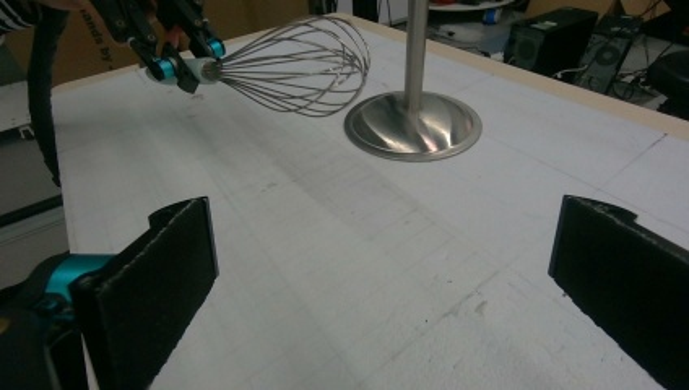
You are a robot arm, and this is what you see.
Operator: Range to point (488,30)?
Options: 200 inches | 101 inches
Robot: 101 inches
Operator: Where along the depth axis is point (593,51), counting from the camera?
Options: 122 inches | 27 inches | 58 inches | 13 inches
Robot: 58 inches
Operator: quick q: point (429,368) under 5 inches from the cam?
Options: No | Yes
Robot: No
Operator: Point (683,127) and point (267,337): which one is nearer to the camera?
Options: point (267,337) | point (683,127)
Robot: point (267,337)
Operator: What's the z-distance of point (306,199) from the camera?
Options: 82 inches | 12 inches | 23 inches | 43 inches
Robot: 12 inches
